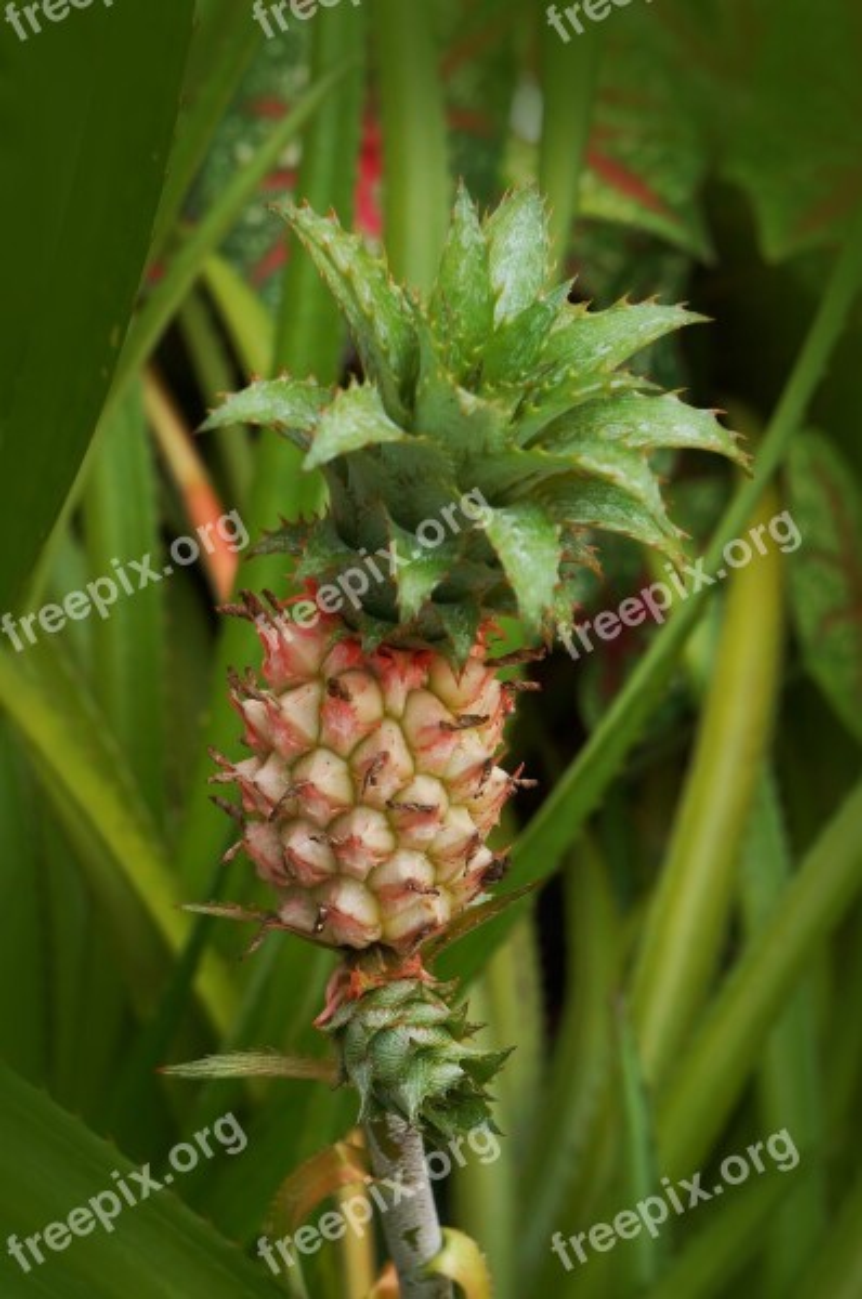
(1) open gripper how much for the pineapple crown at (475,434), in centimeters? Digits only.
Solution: 10.6
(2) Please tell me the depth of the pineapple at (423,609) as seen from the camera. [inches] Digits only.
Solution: 20.2
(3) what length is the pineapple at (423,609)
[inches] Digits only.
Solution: 8.1
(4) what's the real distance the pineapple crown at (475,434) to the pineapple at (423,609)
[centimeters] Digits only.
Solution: 4.0
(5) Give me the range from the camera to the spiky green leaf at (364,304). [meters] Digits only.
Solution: 0.505
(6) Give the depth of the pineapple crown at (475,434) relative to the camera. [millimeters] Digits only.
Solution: 509
